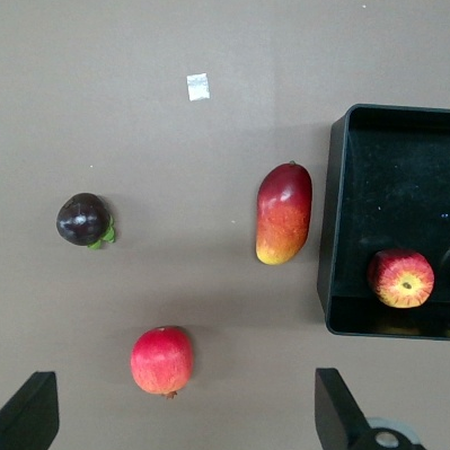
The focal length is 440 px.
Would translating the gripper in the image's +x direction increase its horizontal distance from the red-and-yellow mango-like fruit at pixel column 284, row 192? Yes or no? No
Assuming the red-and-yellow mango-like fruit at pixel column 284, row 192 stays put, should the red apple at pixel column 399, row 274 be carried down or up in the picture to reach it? Up
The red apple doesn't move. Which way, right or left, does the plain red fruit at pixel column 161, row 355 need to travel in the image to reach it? Right
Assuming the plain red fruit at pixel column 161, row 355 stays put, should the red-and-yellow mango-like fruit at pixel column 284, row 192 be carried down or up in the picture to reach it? Down
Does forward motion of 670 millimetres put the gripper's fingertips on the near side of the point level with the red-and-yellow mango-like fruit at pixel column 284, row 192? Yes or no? No
